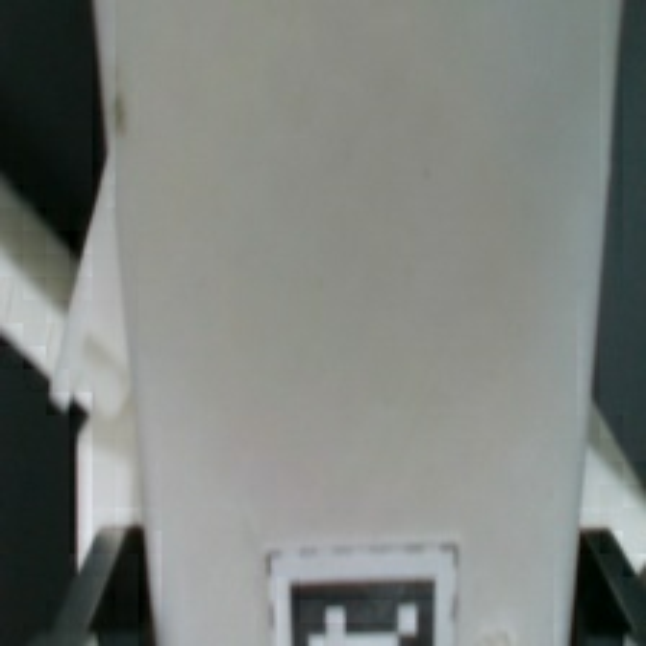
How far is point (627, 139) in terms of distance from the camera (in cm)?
21.2

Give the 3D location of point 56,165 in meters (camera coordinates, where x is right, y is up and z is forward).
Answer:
(-0.133, 0.042, 0.224)

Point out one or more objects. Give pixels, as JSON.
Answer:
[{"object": "white panel", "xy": [347, 289]}, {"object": "tag", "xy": [361, 601]}]

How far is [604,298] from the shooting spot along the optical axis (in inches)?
8.94

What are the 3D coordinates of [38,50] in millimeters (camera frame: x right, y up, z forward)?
(-137, 72, 217)

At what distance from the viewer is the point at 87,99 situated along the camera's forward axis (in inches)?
8.54

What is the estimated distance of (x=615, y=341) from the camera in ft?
0.76

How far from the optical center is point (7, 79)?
221 mm

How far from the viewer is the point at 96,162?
0.22 meters

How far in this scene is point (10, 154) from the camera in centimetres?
22.7

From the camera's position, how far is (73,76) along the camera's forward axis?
0.22 metres
